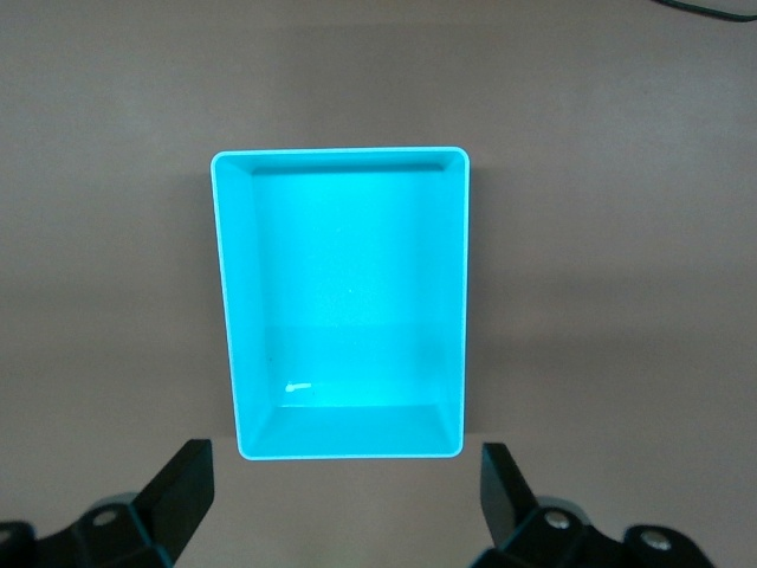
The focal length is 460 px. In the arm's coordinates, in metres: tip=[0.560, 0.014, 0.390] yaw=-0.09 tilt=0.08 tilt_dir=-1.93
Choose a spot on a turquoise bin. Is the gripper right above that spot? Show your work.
Turquoise bin: pixel (343, 243)
Going straight down, the gripper lands at: (375, 275)
Offset right in the picture ≈ -0.037 m
Offset up in the picture ≈ 0.039 m
Picture right, in the arm's axes = (cos(yaw), sin(yaw)) = (cos(-0.09), sin(-0.09)) = (0.996, -0.090)
Picture up, in the arm's axes = (-sin(yaw), cos(yaw)) = (0.090, 0.996)
Move = offset right · picture right + offset up · picture up = -0.037 · (0.996, -0.090) + 0.039 · (0.090, 0.996) = (-0.033, 0.042) m
Target = tip + move = (0.560, 0.014) + (-0.033, 0.042) = (0.527, 0.056) m
Length of the move = √((-0.033)² + 0.042²) = 0.053 m
Lined up (within 0.02 m)? 0.053 ≥ 0.02, so no
